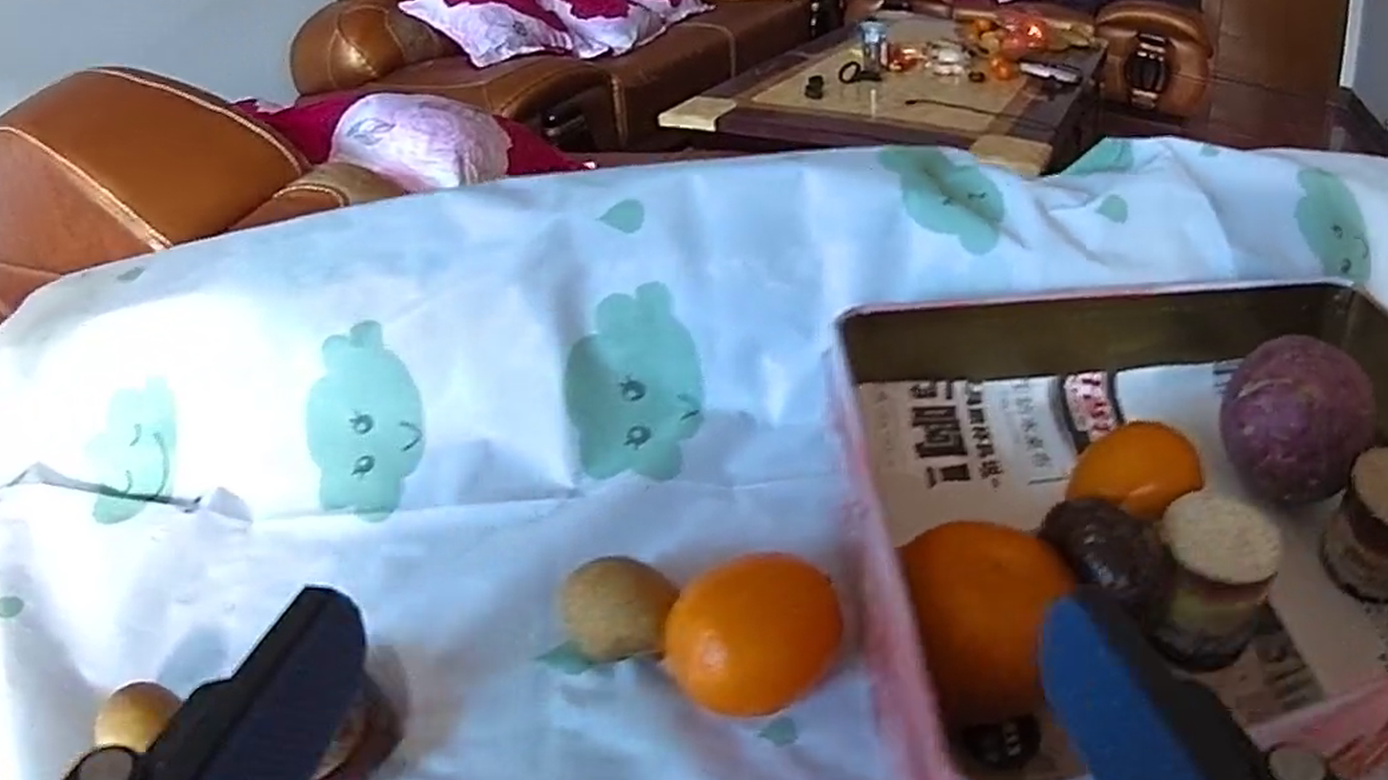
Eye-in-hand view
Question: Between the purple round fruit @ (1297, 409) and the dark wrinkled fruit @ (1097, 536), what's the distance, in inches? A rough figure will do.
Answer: Somewhere around 3 in.

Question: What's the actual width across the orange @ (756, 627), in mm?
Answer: Looks like 39 mm.

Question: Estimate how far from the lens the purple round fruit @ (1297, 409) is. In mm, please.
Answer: The purple round fruit @ (1297, 409) sits about 179 mm away.

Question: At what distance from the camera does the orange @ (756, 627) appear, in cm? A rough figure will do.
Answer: About 16 cm from the camera.

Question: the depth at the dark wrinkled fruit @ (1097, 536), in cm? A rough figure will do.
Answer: It's 16 cm away.

